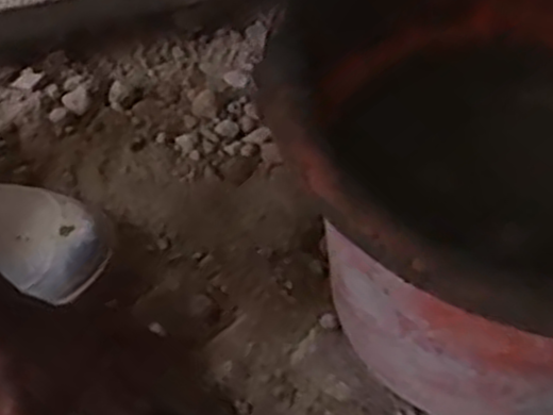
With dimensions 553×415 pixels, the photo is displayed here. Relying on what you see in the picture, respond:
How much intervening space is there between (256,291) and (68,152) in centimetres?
17.7

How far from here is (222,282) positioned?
0.532 meters

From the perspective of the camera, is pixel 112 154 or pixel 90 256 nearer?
pixel 90 256

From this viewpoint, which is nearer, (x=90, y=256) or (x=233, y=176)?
(x=90, y=256)

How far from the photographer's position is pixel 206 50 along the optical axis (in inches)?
26.36

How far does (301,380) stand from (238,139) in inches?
8.10

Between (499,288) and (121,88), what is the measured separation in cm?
39.2

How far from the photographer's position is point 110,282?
0.520m

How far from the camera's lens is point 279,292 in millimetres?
528

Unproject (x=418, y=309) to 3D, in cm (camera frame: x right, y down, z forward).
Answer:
(6.3, 4.5, 37.9)

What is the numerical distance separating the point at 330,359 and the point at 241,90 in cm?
23.7

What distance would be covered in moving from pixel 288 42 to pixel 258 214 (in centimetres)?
21.4

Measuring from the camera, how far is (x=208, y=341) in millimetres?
506

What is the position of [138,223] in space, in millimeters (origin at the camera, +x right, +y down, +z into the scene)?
(-93, 11, 559)

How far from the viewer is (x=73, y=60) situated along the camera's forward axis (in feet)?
2.101

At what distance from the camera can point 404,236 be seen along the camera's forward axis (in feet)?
1.056

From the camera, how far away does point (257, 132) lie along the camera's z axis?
0.625 metres

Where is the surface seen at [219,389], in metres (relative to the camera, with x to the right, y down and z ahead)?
(-0.033, 0.105, 0.484)

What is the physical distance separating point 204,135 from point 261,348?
0.182m

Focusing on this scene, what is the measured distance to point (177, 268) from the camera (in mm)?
531
